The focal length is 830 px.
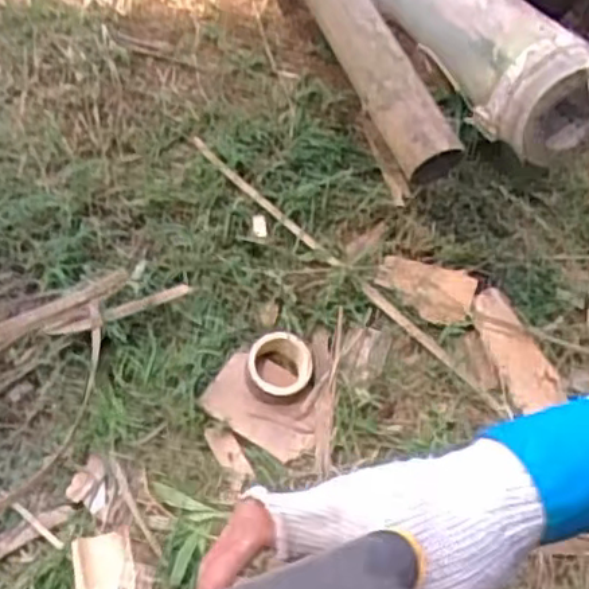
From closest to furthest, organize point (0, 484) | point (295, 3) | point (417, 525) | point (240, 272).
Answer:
1. point (417, 525)
2. point (0, 484)
3. point (240, 272)
4. point (295, 3)

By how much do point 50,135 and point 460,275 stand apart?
0.41m

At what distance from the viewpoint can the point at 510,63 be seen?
0.45 m

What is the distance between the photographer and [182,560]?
0.65m

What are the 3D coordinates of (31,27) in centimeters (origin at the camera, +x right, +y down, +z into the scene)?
(-25.8, -26.2, 79.8)

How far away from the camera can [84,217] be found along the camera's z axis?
758 millimetres

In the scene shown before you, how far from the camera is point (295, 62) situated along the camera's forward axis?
822 millimetres

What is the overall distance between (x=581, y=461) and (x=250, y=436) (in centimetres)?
37.0

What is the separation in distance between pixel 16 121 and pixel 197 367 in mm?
296

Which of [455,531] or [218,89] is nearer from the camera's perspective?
[455,531]

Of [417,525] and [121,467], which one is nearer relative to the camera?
[417,525]

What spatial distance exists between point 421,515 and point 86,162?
517 mm

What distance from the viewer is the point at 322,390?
0.73 m

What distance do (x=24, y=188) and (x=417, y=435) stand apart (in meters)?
0.42

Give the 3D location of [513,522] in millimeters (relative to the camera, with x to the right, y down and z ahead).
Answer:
(96, 100, 377)

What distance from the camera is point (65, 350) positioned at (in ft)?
2.39

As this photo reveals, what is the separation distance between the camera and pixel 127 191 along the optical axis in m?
0.77

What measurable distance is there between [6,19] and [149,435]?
0.43 meters

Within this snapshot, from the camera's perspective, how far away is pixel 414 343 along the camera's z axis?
752 millimetres

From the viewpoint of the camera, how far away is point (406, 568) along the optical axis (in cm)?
34.0

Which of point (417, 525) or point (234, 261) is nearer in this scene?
point (417, 525)

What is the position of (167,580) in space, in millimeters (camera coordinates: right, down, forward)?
(-97, 217, 644)

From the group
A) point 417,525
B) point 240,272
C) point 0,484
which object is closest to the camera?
point 417,525
